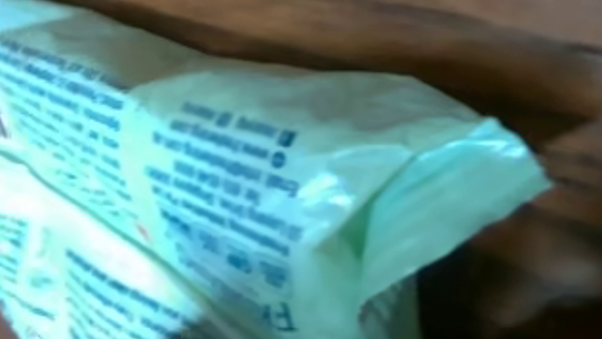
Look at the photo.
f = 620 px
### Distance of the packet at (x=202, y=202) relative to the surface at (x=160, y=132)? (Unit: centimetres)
1.0 cm

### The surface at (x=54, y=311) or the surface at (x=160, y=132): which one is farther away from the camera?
The surface at (x=54, y=311)

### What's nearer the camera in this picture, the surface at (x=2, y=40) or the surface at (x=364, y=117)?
The surface at (x=364, y=117)

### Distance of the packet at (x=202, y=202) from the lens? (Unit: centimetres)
7.0 cm

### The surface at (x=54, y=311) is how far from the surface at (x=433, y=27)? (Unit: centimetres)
8.7 cm

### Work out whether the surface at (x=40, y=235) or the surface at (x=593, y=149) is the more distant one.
The surface at (x=40, y=235)

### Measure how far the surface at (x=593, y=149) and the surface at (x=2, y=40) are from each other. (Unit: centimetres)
8.8 cm

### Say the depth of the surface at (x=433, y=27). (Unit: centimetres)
7.7 cm

